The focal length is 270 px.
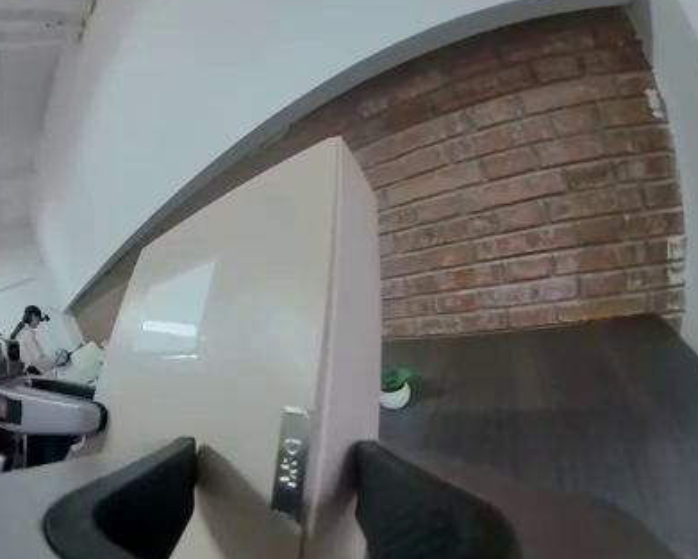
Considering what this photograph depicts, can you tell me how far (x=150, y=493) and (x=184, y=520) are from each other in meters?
0.029

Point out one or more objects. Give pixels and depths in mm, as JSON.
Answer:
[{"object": "folder", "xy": [266, 383], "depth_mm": 90}, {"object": "small green plant", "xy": [395, 386], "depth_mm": 478}]

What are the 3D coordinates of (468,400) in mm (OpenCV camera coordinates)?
(225, 210, 464)

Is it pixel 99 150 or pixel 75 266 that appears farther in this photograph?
pixel 75 266

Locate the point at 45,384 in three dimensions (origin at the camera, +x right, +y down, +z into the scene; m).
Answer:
(-0.273, 0.092, 0.135)

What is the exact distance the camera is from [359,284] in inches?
4.48

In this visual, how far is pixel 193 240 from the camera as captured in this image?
0.460 ft

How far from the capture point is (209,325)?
10.8 cm

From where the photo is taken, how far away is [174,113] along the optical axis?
71.7cm

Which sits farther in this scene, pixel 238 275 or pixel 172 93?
pixel 172 93

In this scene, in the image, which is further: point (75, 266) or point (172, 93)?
point (75, 266)

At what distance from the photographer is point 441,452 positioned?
36.4 cm

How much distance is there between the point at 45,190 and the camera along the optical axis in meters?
1.543

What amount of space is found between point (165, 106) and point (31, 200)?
3700 millimetres

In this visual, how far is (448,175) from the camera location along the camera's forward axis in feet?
2.095

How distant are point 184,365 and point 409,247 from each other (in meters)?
0.669

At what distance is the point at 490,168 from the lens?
23.59 inches

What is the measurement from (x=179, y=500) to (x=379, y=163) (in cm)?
74.3
